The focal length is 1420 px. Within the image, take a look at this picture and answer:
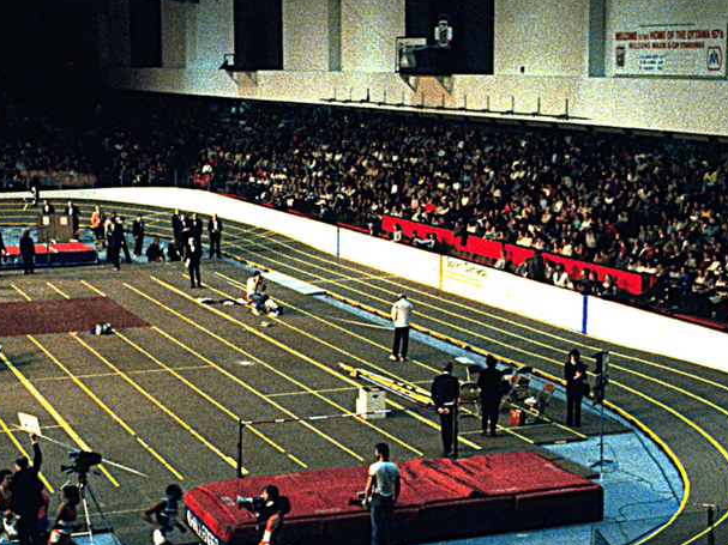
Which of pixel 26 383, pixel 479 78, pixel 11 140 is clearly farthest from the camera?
pixel 11 140

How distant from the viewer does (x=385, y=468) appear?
675 inches

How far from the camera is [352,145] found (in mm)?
49472

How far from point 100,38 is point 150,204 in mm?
18785

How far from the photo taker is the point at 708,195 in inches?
1313

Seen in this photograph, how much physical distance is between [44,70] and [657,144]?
40.0 meters

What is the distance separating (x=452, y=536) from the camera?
1825cm

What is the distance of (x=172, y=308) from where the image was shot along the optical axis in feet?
111

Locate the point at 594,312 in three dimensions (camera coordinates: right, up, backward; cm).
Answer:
(483, -84, -3105)

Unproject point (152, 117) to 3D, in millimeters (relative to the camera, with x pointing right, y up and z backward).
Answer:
(-9468, 6959, -63154)

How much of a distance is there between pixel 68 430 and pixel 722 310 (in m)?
13.3

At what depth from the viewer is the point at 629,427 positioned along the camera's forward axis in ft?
77.9

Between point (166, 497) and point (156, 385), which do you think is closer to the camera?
point (166, 497)

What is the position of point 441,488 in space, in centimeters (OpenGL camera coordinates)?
(98, -278, -1859)

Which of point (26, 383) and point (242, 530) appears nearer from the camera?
point (242, 530)

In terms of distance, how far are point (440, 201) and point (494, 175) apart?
2.06m

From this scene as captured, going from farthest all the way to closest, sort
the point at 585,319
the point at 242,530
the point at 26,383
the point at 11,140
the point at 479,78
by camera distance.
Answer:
the point at 11,140 > the point at 479,78 > the point at 585,319 > the point at 26,383 > the point at 242,530

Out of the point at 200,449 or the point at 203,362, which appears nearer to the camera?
the point at 200,449

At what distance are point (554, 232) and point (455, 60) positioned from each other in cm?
810

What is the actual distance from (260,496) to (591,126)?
70.3ft

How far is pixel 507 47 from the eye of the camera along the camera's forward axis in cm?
4014

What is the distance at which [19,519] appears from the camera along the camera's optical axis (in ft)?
52.1

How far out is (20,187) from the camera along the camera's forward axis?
184 ft
